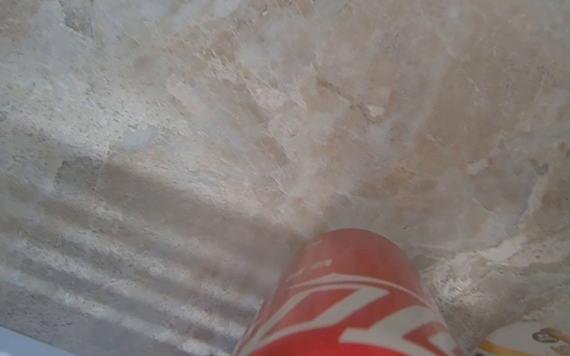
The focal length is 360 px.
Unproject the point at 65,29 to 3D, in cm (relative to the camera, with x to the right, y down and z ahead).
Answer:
(-9.8, -6.4, 18.3)

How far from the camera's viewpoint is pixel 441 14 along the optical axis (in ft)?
0.520

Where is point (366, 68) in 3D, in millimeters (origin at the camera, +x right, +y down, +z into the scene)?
(39, -48, 164)

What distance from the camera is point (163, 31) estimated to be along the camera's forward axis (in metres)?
0.177

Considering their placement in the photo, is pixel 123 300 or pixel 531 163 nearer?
pixel 531 163

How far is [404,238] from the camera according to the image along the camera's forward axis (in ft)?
0.534

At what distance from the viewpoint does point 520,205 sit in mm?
155

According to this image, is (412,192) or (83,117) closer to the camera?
(412,192)

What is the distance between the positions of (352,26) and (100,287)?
0.162 meters

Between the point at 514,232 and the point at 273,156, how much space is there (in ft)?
0.393

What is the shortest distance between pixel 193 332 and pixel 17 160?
10.9cm

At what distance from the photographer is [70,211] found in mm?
184

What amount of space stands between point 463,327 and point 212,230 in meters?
0.126

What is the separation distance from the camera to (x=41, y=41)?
0.185 metres

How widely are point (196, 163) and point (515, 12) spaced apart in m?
0.165

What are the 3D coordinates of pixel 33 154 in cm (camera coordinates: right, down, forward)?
(-11.2, -1.0, 18.6)

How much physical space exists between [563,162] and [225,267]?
16.7cm

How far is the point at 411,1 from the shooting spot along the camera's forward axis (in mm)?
160

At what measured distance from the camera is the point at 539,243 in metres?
0.154

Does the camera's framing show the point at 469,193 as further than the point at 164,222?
No

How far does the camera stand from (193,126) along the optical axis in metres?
0.175
